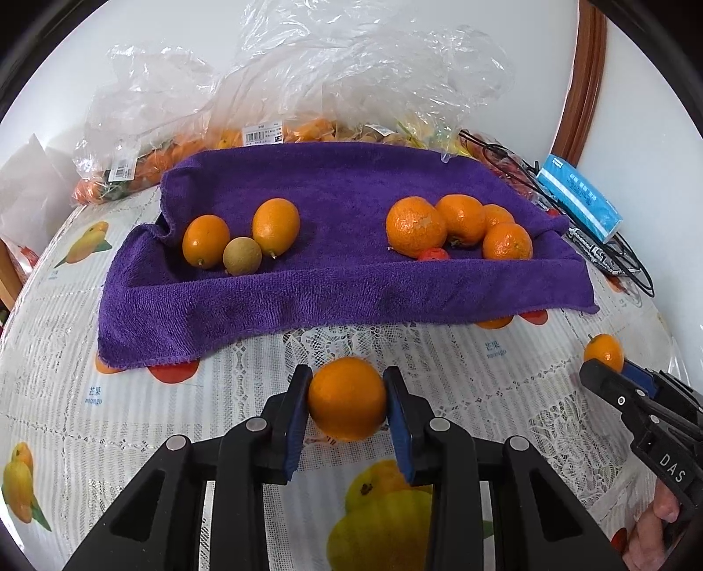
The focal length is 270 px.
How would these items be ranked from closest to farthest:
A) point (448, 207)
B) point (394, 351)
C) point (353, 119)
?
point (394, 351) < point (448, 207) < point (353, 119)

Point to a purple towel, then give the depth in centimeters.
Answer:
(343, 286), 12.4 centimeters

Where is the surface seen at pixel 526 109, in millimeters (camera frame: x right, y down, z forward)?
(389, -425, 369)

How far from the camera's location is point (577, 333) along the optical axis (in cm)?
16.3

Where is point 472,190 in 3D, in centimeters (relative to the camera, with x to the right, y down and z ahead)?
(14.7, -13.3, 27.1)

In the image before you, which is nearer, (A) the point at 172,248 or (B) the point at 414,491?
(B) the point at 414,491

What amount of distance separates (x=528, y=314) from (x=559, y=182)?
0.303m

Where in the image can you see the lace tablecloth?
(132, 422)

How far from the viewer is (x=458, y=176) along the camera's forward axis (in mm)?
281

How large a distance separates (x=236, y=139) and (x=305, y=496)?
371 mm

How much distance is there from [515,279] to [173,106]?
32.9 centimetres

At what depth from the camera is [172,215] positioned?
0.489ft

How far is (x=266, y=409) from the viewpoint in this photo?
3.39 inches

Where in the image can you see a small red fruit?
(433, 254)

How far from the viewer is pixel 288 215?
16.3cm

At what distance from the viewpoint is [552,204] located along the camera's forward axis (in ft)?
0.923

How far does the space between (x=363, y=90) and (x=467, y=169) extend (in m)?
0.161

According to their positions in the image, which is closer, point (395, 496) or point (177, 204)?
point (395, 496)

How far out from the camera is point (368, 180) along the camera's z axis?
266mm

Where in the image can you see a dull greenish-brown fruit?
[242,256]

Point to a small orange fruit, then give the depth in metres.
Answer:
(346, 398), 0.094 metres

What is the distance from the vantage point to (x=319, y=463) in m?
0.101
